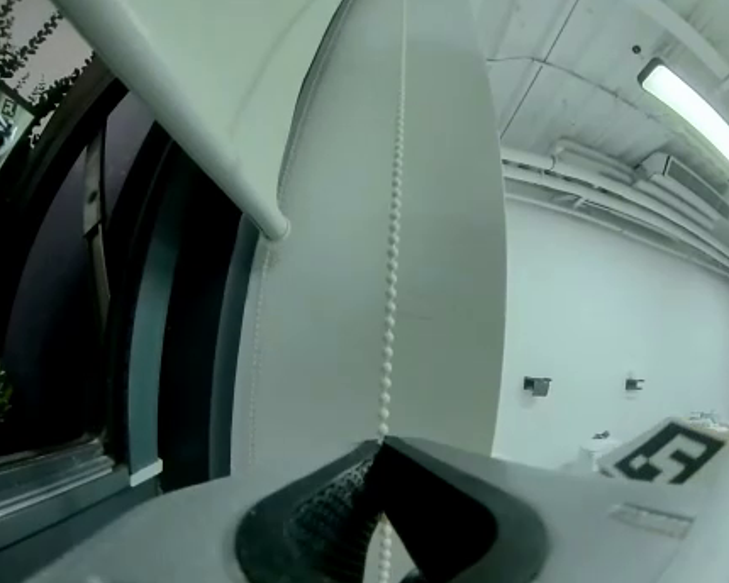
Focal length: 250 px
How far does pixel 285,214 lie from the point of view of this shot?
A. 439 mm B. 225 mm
B. 225 mm
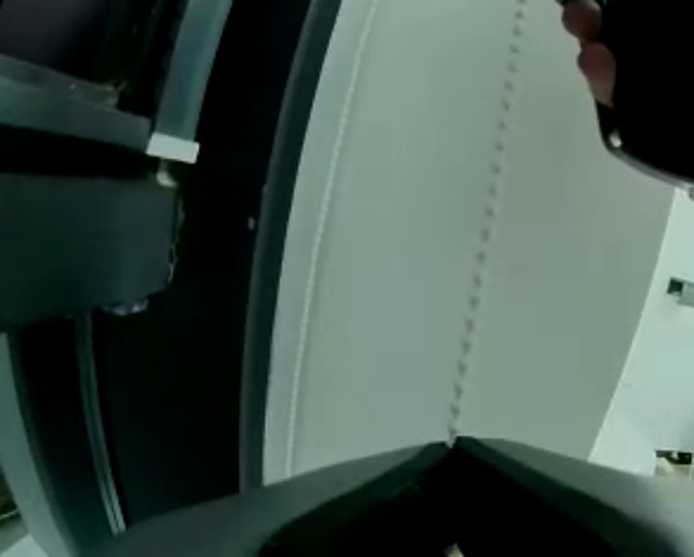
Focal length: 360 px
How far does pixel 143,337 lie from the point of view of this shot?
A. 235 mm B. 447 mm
A. 235 mm
